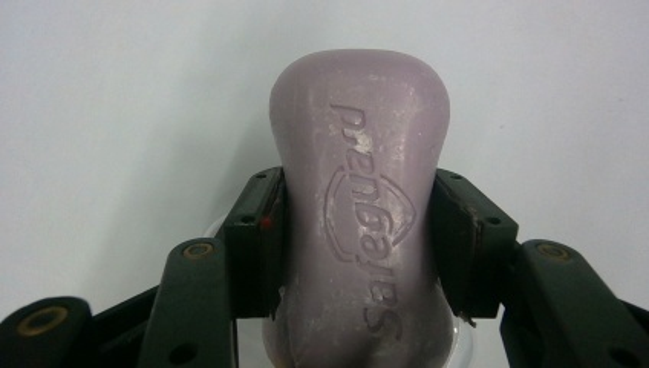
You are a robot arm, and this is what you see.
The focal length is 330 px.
viewer distance to the spot at pixel (288, 31) (metres) = 0.177
camera-to-spot at pixel (172, 129) distance (metres) = 0.176
the spot at pixel (527, 71) camera range (metres) = 0.170
